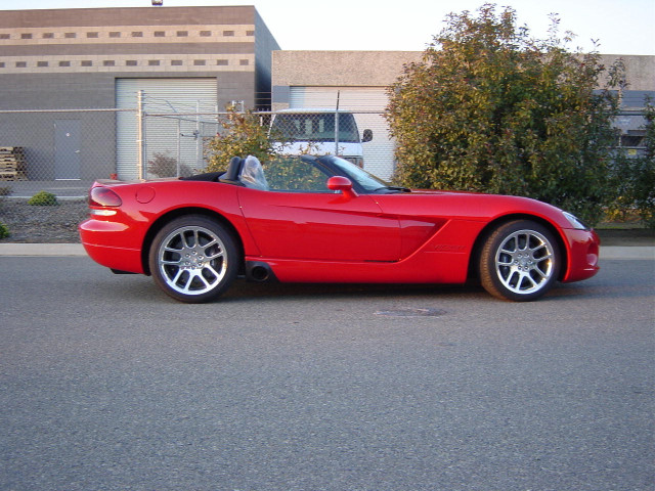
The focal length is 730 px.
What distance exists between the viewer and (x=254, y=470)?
2871mm

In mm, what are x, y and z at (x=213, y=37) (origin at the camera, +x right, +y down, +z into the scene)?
(-4553, -8310, 29312)

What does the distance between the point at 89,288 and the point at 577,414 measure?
15.8 ft

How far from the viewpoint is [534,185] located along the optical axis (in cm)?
1048

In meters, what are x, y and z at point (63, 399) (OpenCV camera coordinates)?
(-1.33, 0.78, 3.70)

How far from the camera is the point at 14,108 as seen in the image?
29375mm

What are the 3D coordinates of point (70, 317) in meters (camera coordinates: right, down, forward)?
(-1.97, 0.55, 5.62)

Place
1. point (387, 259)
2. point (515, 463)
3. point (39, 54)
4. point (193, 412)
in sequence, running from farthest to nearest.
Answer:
point (39, 54)
point (387, 259)
point (193, 412)
point (515, 463)

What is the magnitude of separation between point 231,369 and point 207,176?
2.67 m

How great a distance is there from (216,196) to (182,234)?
0.42 m

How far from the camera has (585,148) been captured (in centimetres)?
1079

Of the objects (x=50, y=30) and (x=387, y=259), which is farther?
(x=50, y=30)

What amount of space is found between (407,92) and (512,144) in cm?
176

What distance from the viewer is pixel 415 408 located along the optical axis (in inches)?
140

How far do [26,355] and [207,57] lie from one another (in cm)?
2628

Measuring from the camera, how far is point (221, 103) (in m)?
28.8

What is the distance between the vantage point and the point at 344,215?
6062 mm

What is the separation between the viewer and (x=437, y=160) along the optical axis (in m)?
10.6

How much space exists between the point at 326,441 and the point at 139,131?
10.9 meters

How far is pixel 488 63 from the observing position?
33.4 ft

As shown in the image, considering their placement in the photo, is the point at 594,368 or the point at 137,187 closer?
the point at 594,368

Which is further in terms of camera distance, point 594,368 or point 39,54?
point 39,54

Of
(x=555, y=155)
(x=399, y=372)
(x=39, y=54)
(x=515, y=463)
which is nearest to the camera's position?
(x=515, y=463)
